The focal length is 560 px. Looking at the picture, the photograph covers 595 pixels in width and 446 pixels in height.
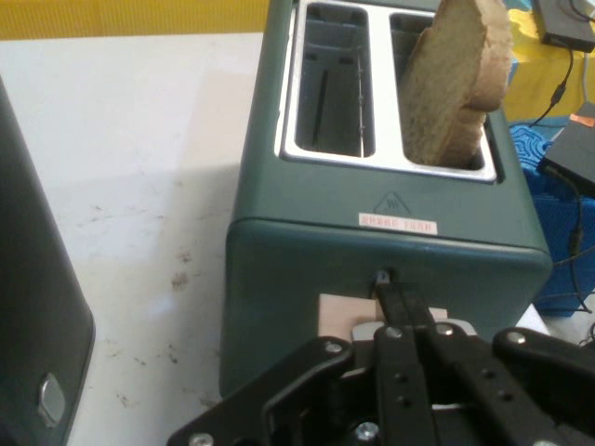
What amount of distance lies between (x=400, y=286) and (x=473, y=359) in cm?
5.6

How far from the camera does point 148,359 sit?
338 mm

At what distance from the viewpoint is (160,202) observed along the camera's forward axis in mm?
427

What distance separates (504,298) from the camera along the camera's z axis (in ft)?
0.755

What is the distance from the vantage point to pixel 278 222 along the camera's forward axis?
21.3 cm

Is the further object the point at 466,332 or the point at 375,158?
the point at 375,158

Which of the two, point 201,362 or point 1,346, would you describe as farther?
point 201,362

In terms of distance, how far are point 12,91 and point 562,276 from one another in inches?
32.91

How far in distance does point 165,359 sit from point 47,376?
80 millimetres

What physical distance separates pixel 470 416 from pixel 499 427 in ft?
0.046

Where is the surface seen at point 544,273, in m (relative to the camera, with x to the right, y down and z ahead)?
(0.095, 0.020, 0.220)

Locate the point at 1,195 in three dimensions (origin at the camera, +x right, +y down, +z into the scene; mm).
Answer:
(-114, -10, 218)

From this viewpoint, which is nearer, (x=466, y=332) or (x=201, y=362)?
(x=466, y=332)

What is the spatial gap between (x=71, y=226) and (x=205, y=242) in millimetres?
95

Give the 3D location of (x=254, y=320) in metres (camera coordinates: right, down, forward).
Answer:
(-0.020, 0.044, 0.251)

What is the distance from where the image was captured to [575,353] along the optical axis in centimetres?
13.2

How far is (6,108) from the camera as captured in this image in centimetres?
22.0

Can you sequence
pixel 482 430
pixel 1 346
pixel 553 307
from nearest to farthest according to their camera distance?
pixel 482 430, pixel 1 346, pixel 553 307

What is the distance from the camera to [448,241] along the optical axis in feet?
0.709

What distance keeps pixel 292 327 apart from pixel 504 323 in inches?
3.62

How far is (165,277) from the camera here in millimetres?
380

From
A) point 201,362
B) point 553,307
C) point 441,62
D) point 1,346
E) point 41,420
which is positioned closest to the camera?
point 1,346

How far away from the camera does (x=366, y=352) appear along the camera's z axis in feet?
0.465
